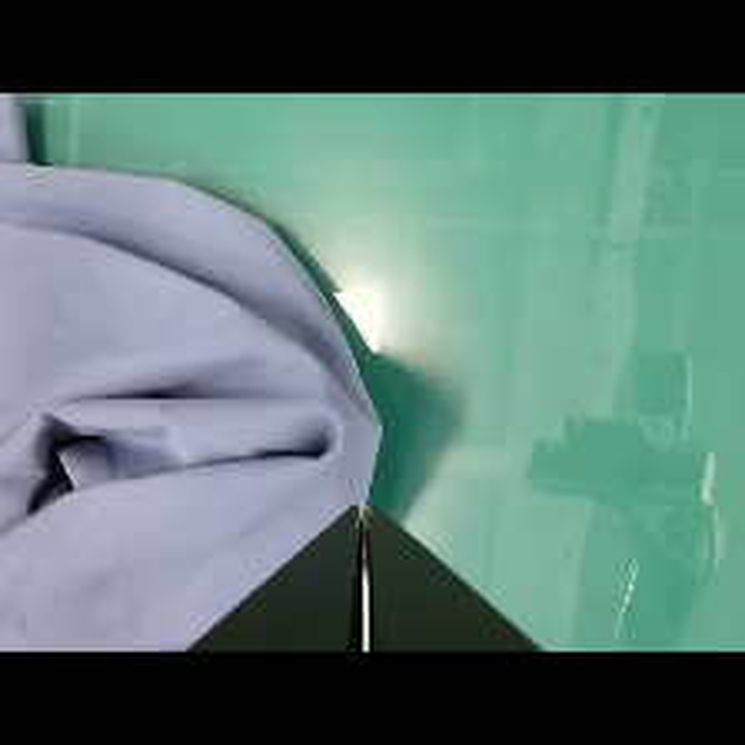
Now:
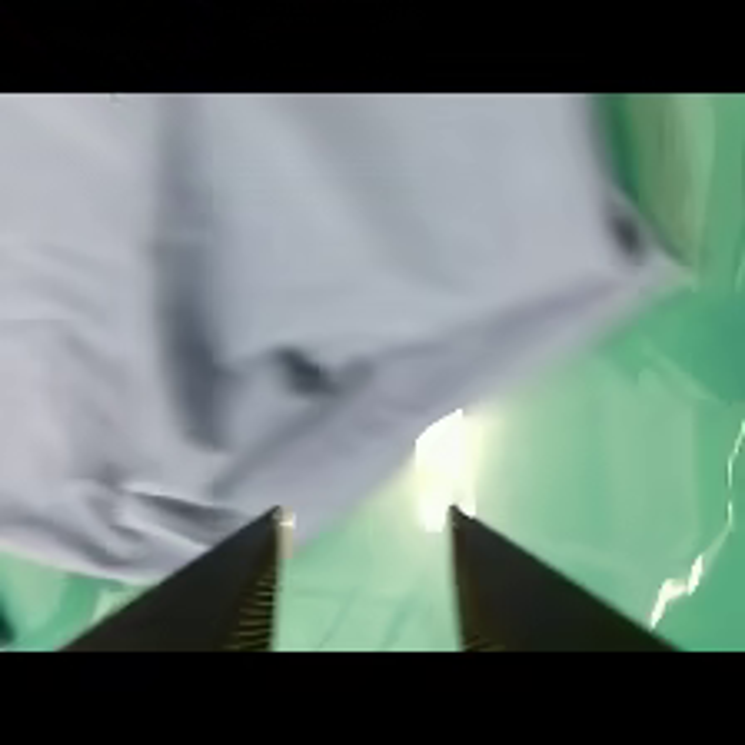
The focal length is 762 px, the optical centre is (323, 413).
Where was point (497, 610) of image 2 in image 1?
on the gripper
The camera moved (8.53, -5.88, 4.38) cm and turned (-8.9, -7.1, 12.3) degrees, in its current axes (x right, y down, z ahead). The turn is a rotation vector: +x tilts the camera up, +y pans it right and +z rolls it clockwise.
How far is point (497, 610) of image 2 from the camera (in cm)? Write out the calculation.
Same point in image 1: it moves with the camera, so can't triangulate
Estimated depth: about 13.0 cm
